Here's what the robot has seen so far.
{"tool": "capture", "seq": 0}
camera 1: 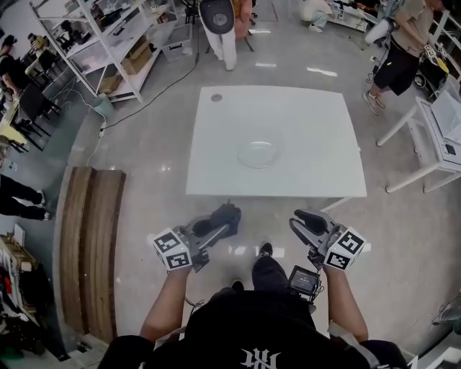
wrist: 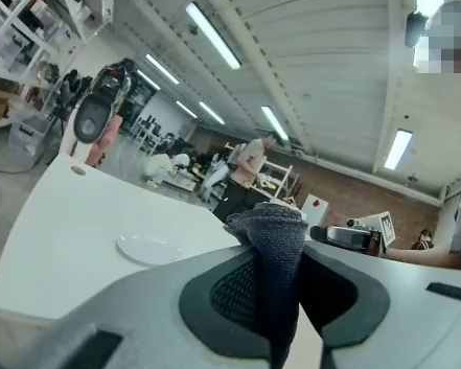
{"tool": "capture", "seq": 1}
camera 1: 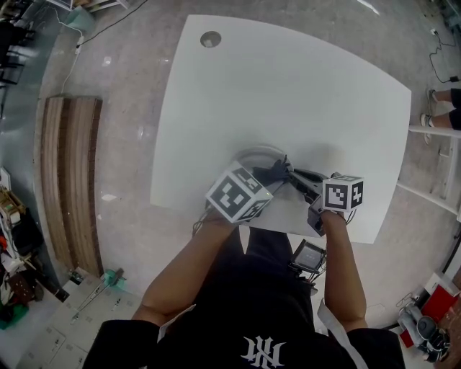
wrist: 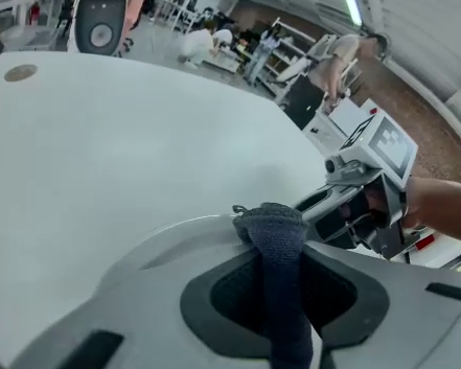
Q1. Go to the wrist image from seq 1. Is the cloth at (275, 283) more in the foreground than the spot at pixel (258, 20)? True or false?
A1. True

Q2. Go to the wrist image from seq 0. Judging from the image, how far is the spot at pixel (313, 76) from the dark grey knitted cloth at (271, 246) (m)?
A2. 2.82

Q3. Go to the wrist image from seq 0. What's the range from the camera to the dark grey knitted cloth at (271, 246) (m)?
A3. 0.09

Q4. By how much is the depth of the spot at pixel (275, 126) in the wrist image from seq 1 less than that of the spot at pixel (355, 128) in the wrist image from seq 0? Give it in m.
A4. 1.88

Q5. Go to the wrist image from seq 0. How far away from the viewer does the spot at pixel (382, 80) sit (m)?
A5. 1.12

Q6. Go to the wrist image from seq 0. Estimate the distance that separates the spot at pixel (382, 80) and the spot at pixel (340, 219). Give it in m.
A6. 3.42

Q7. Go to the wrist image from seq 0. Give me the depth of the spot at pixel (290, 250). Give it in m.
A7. 0.09

